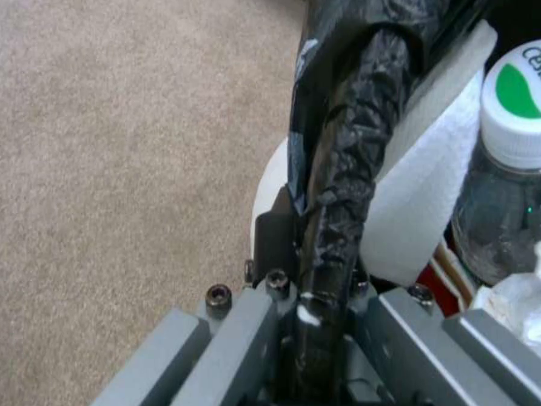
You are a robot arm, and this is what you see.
<question>Report the point-to-point distance between pixel (398, 249) and pixel (279, 17). (in centimeters) Round it. Return JSON.</question>
<answer>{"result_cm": 84}</answer>
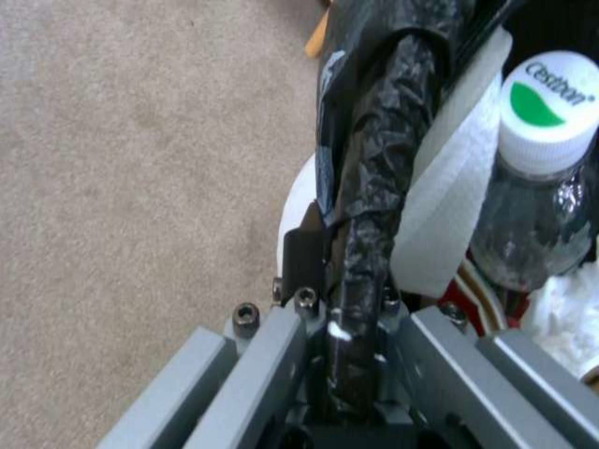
<question>Report the point-to-point distance between pixel (535, 111) and pixel (123, 327). (in centimeters) Round it. Return JSON.</question>
<answer>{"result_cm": 48}</answer>
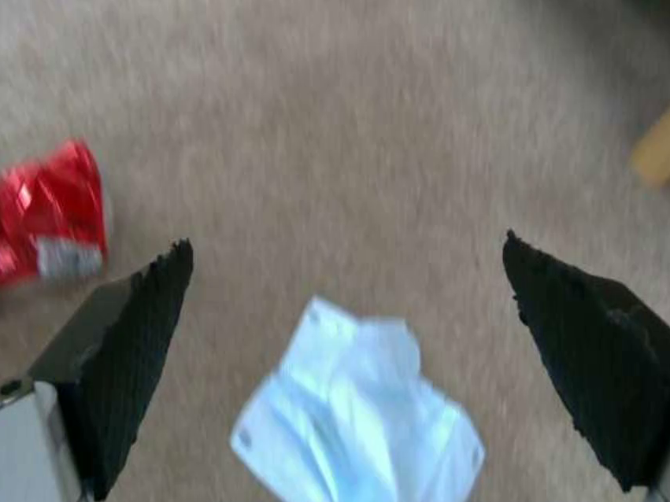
<question>Report the point-to-point distance between the pale blue face mask at (360, 422) and pixel (512, 493). (in centimeters) Round it. Return JSON.</question>
<answer>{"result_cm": 10}</answer>
